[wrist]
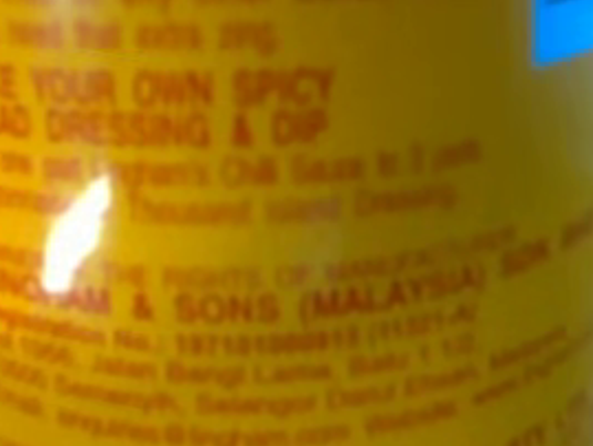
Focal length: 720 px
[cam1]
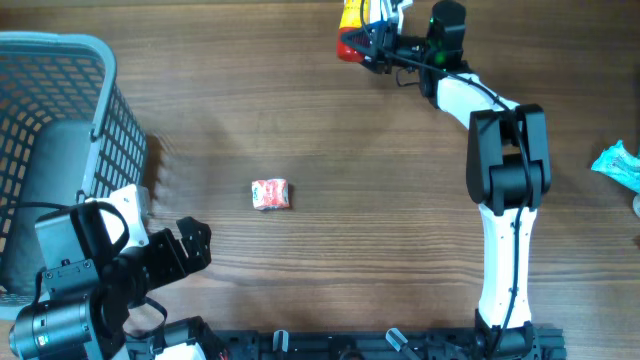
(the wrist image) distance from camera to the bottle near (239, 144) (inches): 1.7
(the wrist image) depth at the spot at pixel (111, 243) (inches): 1.8
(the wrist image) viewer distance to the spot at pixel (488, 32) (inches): 1.8
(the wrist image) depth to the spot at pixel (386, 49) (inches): 1.7
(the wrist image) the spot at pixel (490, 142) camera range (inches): 1.9
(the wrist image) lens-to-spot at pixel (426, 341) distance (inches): 2.0
